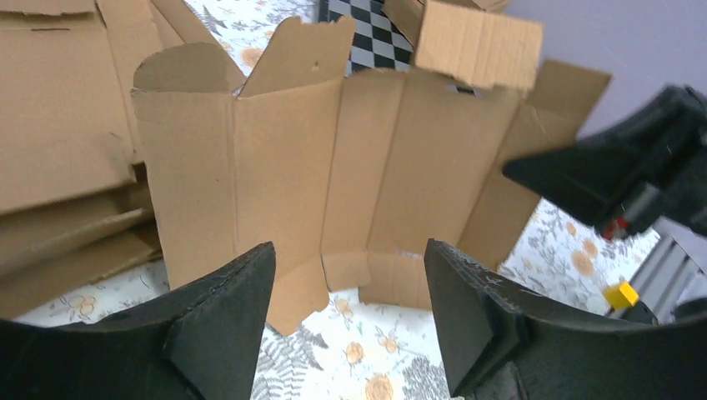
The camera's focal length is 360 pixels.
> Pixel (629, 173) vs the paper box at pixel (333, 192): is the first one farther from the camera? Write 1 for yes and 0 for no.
0
